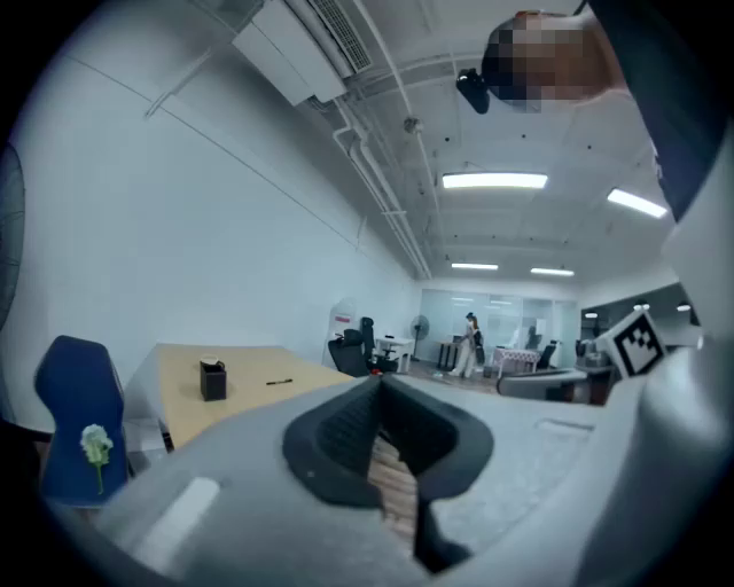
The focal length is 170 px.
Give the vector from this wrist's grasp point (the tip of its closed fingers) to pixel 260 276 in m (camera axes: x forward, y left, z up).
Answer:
(1.204, 0.974, 0.178)

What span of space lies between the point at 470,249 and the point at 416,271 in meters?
1.92

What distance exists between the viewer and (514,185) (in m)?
1.41

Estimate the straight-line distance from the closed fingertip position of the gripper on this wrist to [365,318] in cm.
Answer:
285.2

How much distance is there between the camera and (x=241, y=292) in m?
1.16

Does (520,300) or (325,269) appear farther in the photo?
(520,300)

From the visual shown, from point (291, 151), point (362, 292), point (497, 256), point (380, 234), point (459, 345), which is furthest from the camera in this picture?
point (497, 256)

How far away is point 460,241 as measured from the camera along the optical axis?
183.53 inches

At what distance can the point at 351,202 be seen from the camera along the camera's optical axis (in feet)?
7.89

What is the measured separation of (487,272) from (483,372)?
304.3 cm

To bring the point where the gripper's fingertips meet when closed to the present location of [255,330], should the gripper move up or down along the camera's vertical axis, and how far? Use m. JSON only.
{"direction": "down", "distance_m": 0.283}

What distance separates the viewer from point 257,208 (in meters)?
1.20

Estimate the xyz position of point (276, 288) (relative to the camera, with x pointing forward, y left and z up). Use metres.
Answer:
(1.468, 0.898, 0.029)

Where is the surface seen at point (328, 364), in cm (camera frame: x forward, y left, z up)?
(215.2, 60.7, -96.7)

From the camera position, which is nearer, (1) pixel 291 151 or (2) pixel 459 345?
(1) pixel 291 151

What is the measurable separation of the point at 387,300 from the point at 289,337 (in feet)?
8.28

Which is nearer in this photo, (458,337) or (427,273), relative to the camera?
(458,337)

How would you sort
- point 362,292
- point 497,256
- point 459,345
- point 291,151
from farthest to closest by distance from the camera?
point 497,256 > point 459,345 > point 362,292 > point 291,151

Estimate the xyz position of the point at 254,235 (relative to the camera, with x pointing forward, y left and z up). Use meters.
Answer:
(1.215, 0.988, 0.461)

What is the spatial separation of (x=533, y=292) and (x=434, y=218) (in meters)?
3.92

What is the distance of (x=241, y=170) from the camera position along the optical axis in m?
1.01

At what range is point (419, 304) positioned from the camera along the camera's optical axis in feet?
18.24

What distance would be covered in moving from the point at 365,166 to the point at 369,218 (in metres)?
1.17

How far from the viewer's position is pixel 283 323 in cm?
155.0

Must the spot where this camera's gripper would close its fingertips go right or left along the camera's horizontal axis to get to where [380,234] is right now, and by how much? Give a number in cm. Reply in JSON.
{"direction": "right", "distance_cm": 11.0}

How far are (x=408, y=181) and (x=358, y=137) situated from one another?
1.66 metres

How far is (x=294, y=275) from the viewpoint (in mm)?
1637
